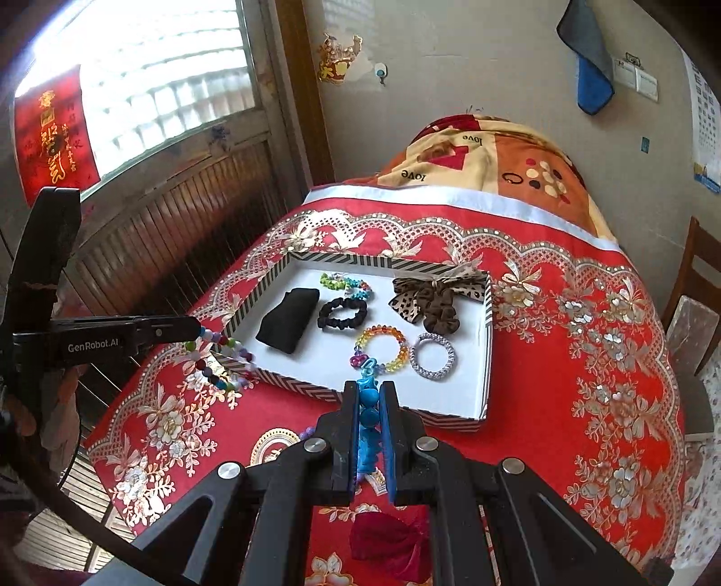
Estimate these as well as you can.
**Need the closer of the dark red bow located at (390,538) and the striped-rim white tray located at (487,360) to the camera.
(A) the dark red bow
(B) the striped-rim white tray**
(A)

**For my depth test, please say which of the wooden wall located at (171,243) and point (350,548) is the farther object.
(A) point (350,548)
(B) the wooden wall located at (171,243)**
(B)

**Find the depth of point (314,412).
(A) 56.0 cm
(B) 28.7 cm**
(B)

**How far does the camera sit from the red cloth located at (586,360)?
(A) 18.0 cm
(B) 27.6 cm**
(B)

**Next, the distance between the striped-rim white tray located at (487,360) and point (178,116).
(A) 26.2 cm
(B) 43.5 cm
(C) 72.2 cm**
(C)

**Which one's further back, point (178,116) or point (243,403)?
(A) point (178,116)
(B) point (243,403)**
(A)

